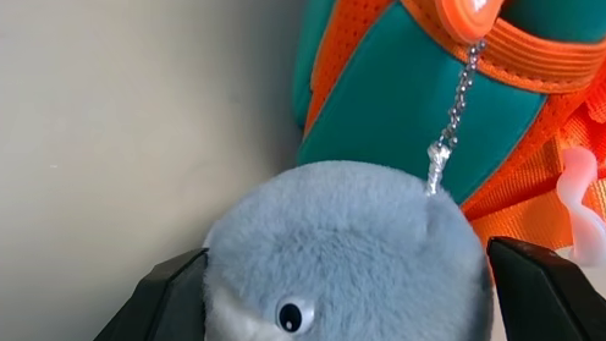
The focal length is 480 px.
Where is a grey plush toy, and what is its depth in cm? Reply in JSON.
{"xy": [350, 291], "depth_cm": 10.6}
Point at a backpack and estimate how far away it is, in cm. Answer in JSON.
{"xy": [576, 62], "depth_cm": 12.3}
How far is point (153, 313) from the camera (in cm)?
8.9
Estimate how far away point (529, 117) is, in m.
0.133
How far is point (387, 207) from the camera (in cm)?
11.1
